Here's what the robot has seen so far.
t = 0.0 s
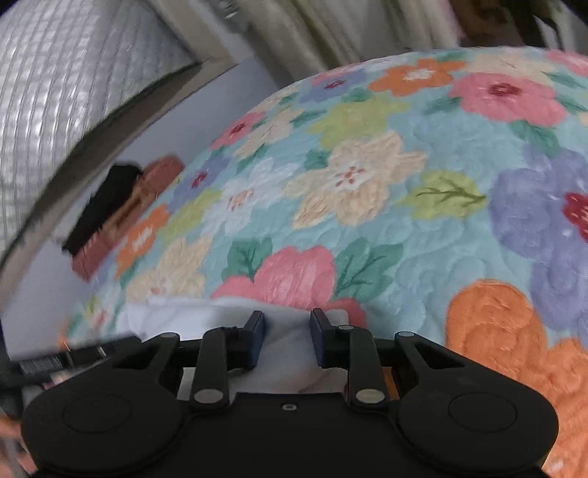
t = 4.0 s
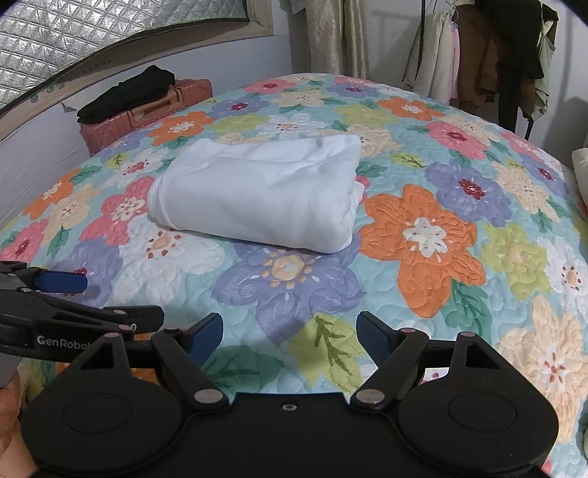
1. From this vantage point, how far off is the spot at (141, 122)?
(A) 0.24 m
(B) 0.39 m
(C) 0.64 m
C
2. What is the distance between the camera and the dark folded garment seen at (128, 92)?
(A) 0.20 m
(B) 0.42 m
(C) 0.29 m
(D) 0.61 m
D
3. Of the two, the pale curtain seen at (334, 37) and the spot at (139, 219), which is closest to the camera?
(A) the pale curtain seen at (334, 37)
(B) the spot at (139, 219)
B
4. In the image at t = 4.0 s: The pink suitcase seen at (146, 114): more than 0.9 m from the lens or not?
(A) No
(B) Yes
A
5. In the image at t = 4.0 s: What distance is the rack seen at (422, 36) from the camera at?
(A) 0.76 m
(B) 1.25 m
A
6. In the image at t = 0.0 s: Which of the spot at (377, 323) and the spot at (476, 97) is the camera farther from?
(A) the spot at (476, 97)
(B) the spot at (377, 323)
A
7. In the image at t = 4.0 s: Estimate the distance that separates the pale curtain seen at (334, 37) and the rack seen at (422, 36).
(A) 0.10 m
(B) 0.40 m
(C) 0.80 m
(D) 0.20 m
B
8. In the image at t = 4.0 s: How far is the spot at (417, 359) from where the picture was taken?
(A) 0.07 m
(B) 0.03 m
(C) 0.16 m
A
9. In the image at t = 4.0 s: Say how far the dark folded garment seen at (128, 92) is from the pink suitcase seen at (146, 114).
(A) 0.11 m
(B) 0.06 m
A
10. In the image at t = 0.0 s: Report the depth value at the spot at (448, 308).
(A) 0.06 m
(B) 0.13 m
B
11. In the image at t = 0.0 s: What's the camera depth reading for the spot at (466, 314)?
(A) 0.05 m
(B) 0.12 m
B
